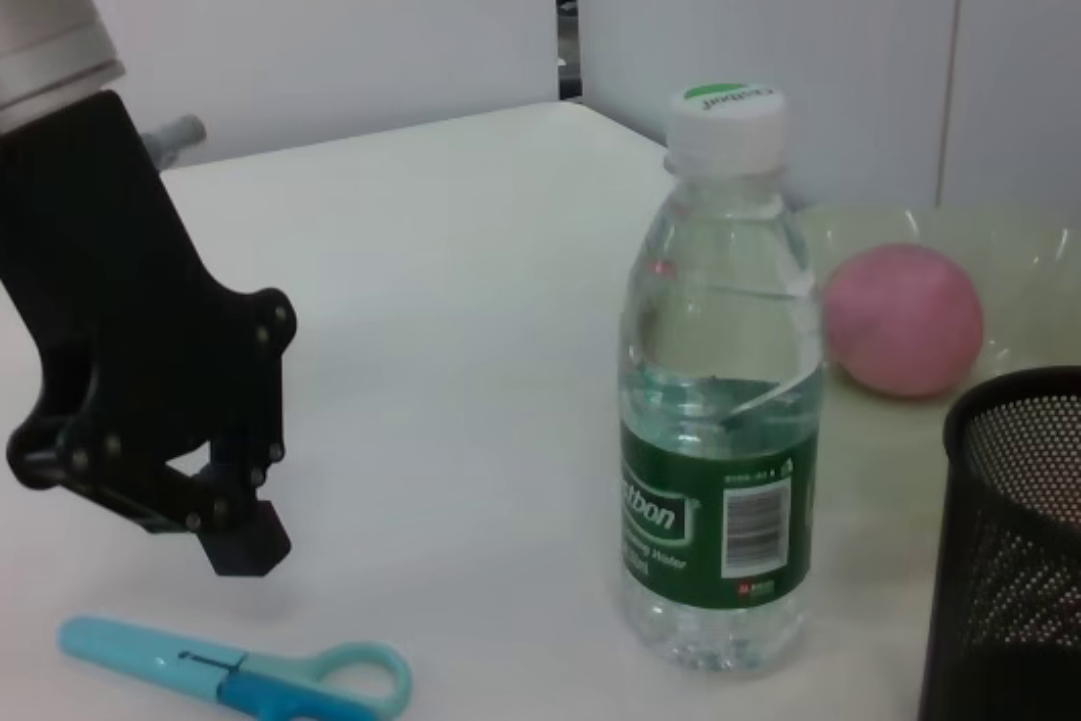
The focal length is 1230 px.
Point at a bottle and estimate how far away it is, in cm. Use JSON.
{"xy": [720, 372], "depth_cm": 34.3}
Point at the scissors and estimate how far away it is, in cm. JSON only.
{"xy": [270, 689], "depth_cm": 38.4}
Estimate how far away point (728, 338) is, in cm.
34.0
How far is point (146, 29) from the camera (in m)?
0.84
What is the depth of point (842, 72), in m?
0.67
